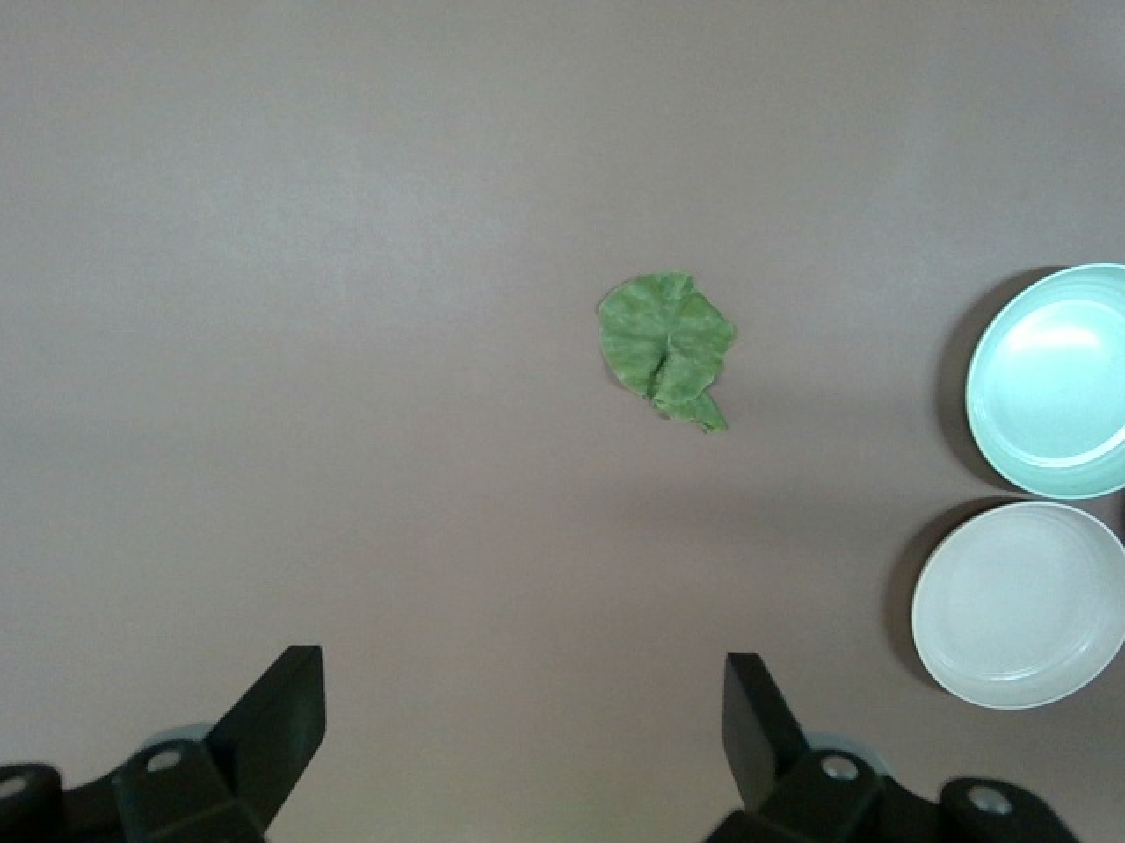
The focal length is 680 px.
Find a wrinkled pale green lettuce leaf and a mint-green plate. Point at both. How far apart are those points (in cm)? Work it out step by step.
Wrinkled pale green lettuce leaf: pixel (665, 338), depth ≈ 56.8 cm
Mint-green plate: pixel (1045, 387), depth ≈ 58.0 cm
Gap across the image ≈ 33.1 cm
Depth gap = 58.0 − 56.8 = 1.2 cm
Straight-line distance = √(gap across the image² + depth gap²) = √(33.1² + 1.2²) = 33.1 cm
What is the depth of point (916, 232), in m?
0.565
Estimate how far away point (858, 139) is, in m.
0.551
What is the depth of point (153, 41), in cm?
53.8
